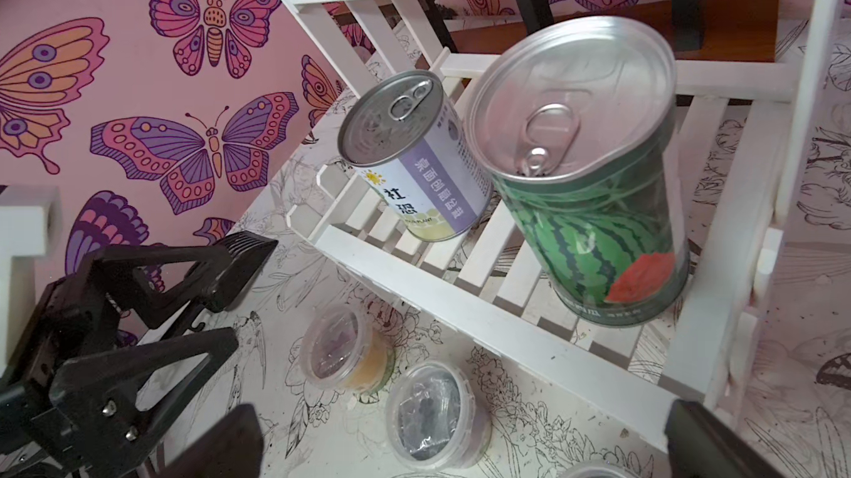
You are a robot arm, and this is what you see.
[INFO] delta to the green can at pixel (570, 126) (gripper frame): right 3.5 cm, up 4.1 cm, forward 7.6 cm
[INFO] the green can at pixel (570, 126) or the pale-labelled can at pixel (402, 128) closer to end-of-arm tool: the green can
